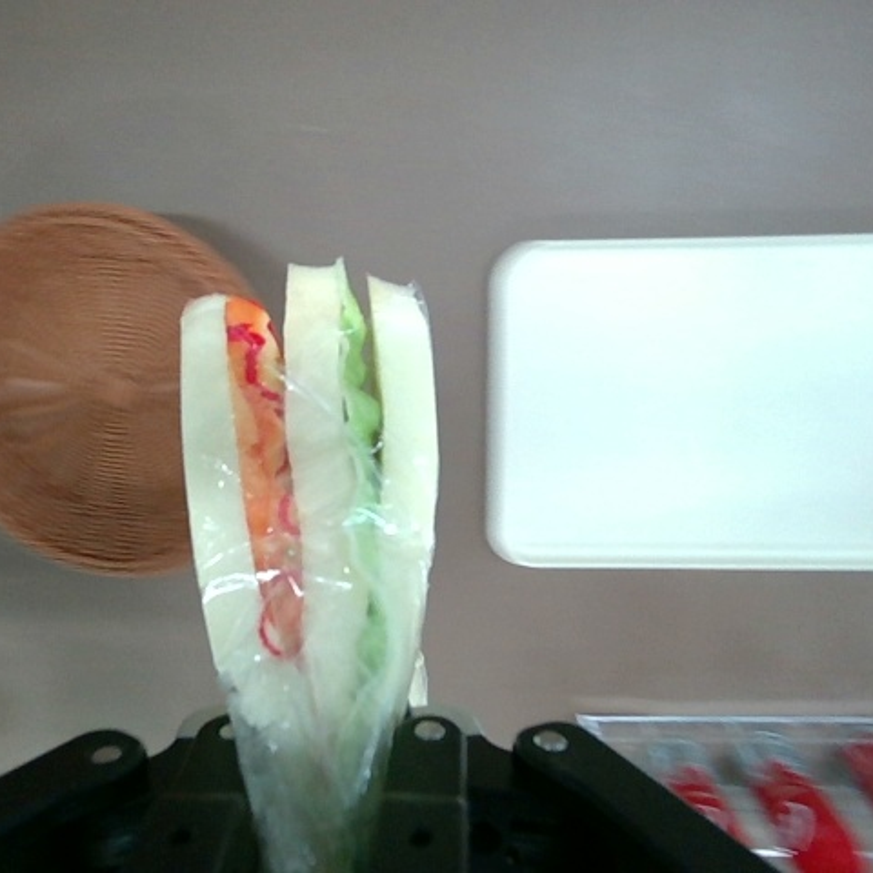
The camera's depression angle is 75 deg.
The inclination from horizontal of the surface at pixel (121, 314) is 2 deg.
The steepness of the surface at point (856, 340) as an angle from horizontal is 0 deg.
